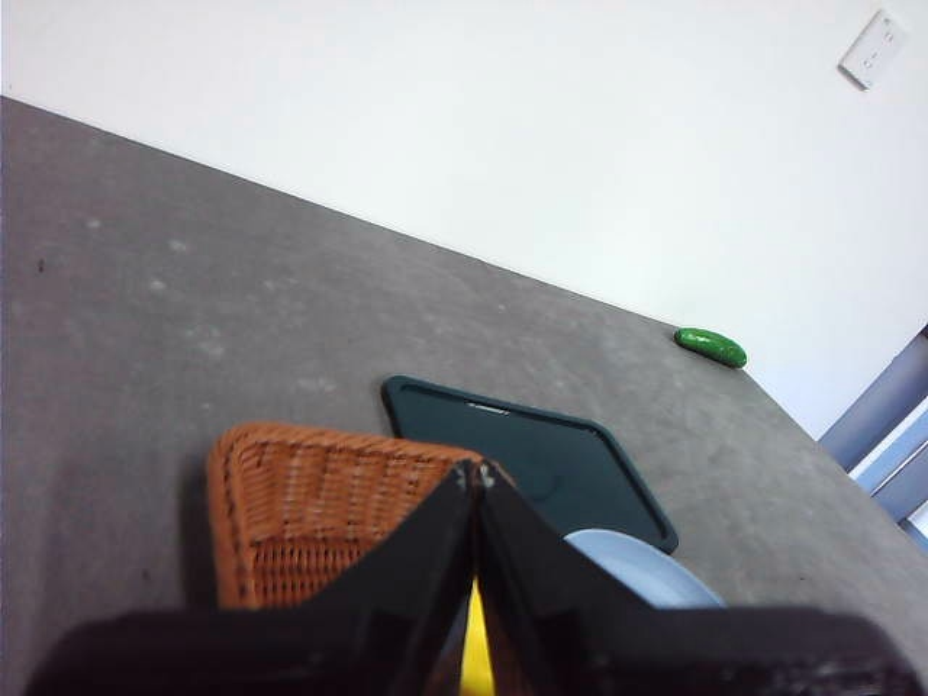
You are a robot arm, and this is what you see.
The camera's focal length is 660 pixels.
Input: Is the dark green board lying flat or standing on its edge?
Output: lying flat
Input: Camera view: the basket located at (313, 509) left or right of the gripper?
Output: left
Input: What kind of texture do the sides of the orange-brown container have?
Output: a woven, wicker-like texture
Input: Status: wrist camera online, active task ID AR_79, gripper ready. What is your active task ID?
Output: AR_79
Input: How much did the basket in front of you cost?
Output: I can't tell the basket's price from a photo.
